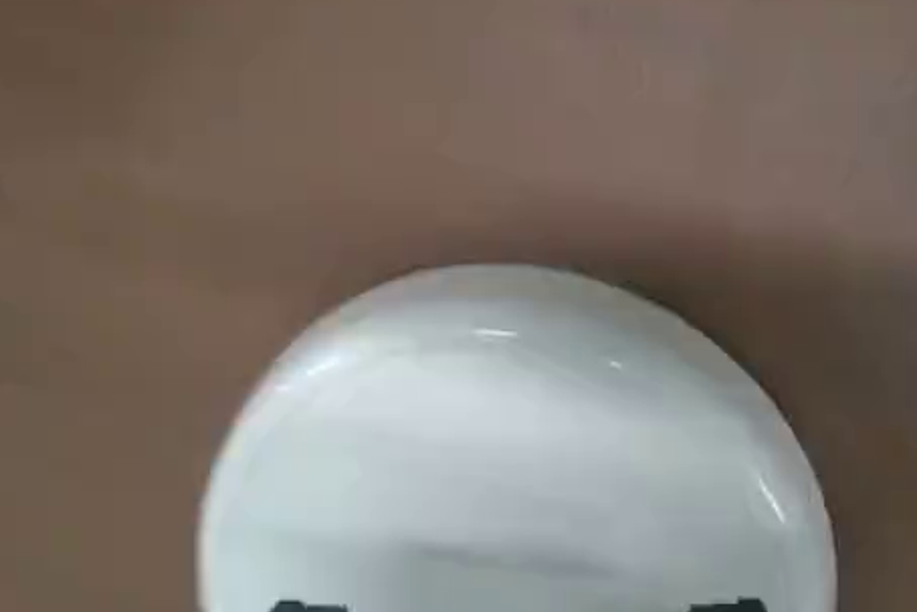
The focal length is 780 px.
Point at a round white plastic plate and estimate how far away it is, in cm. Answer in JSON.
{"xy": [505, 461], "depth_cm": 19.0}
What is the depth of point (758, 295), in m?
0.202
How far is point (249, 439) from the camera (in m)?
0.202
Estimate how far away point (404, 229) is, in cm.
21.3
